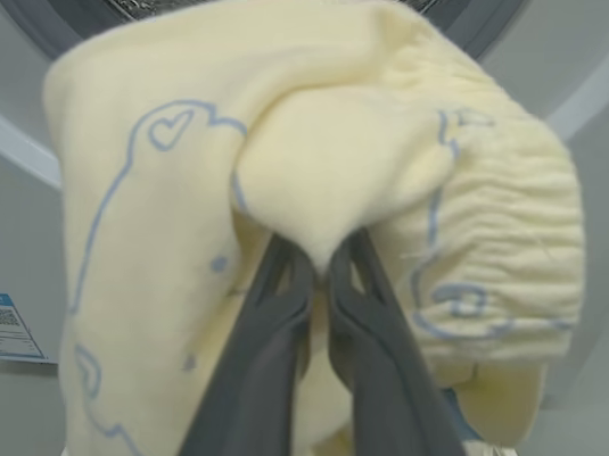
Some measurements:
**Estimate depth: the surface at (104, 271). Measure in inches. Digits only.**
4

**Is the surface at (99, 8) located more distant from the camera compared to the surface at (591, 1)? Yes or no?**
yes

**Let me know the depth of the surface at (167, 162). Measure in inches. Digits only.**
4

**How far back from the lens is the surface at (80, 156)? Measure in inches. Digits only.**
4

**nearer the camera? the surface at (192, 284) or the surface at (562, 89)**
surface at (192, 284)

